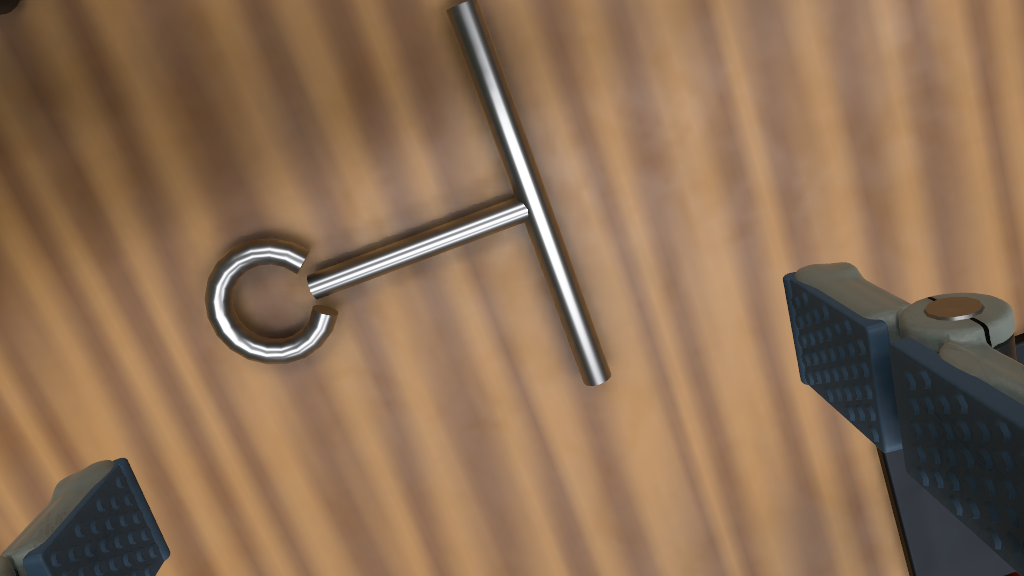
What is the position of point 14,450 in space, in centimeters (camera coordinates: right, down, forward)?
(-24.1, 7.9, 39.0)

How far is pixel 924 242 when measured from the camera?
0.386m

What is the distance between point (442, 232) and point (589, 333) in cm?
8.2

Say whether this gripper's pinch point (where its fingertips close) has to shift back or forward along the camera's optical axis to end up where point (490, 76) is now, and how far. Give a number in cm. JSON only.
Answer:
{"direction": "forward", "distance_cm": 16.9}

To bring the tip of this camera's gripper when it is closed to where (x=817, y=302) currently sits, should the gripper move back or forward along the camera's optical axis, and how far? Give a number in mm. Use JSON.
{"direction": "back", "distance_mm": 19}

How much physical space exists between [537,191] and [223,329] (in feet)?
0.505

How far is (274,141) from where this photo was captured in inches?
14.02

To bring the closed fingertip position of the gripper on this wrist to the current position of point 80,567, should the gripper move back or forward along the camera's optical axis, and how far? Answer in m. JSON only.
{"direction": "back", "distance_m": 0.026}

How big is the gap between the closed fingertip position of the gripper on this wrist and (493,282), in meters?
0.214

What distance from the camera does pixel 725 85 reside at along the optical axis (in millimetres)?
360

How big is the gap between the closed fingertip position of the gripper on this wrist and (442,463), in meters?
0.246

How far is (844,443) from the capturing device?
0.414 metres

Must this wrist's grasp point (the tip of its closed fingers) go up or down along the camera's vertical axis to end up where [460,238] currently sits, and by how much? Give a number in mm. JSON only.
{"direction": "up", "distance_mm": 49}

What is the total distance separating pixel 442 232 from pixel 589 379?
98 millimetres

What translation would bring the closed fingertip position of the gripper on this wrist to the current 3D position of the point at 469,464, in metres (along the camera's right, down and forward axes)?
(-0.012, 0.062, 0.238)

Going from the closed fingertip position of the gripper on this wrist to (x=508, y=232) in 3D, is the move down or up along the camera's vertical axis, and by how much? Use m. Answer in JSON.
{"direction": "up", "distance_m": 0.053}

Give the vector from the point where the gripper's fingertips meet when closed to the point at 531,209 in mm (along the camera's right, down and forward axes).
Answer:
(18, -61, 186)

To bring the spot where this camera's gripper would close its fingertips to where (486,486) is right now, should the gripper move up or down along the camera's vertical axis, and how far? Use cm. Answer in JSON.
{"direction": "down", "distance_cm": 7.4}

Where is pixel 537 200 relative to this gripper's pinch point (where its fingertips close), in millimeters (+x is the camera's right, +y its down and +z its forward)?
(20, -65, 185)

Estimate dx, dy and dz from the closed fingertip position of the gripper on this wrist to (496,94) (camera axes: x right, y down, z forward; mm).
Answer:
(3, -108, 171)
